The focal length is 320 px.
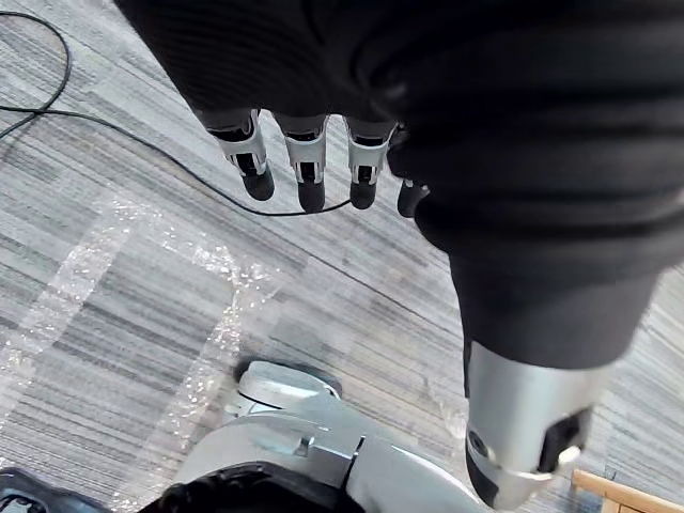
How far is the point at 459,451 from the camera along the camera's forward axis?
73.5 cm

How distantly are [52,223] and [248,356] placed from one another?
0.378 m

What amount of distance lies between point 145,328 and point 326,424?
1.489ft

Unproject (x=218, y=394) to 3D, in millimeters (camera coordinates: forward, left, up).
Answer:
(566, 232, -225)

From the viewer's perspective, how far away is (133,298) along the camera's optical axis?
0.539 metres

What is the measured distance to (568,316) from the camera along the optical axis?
2.45 inches

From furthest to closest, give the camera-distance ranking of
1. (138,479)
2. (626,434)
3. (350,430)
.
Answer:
1. (626,434)
2. (138,479)
3. (350,430)

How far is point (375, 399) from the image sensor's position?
0.674 m

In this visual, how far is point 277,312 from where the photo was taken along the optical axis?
2.037 feet

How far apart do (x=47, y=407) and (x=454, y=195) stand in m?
0.674

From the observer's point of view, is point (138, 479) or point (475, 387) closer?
point (475, 387)

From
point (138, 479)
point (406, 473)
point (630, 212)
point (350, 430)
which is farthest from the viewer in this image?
point (138, 479)

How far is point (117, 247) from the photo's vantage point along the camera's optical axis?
1.774 feet

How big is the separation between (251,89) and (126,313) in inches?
22.66

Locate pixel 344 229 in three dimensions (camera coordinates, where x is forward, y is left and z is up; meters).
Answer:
(0.699, 0.013, 0.081)

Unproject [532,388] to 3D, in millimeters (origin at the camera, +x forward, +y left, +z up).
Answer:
(75, -42, -28)

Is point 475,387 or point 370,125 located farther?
point 370,125

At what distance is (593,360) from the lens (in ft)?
0.222

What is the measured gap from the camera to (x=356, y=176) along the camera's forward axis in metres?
0.184

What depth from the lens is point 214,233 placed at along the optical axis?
0.596 meters

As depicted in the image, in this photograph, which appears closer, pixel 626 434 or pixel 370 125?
pixel 370 125

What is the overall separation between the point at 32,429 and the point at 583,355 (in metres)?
0.695

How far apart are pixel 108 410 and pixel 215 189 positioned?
40.5 cm
